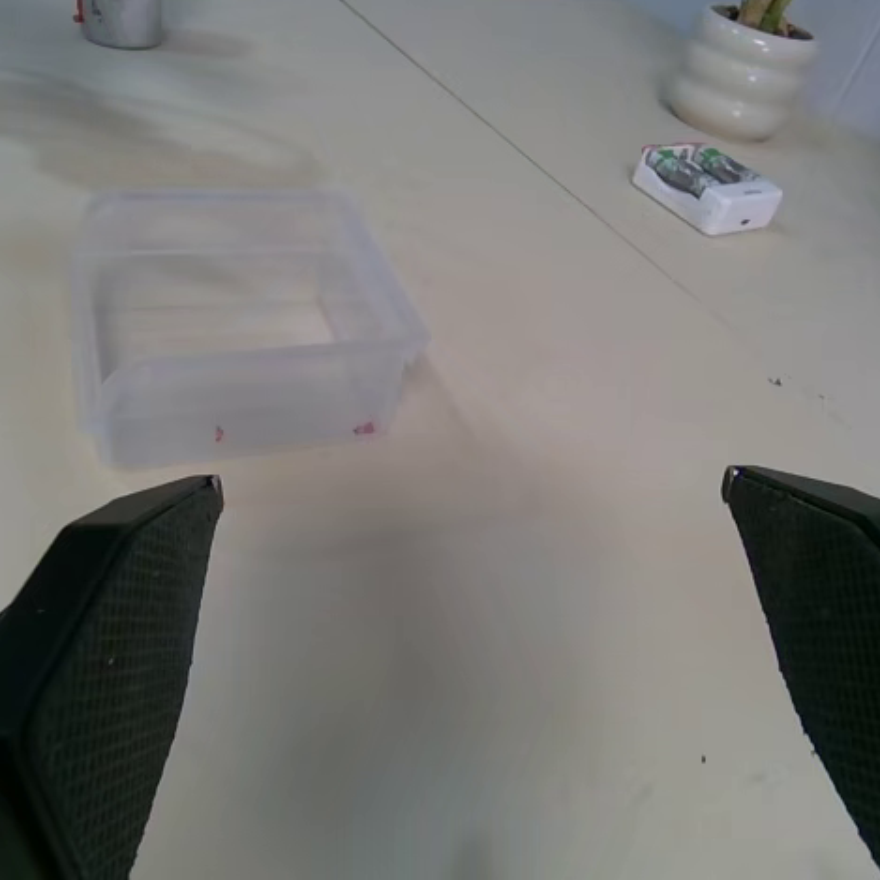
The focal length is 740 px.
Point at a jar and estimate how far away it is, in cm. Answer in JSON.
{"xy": [122, 10], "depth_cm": 48.3}
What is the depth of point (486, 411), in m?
0.305
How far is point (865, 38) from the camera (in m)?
0.707
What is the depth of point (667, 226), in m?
0.481
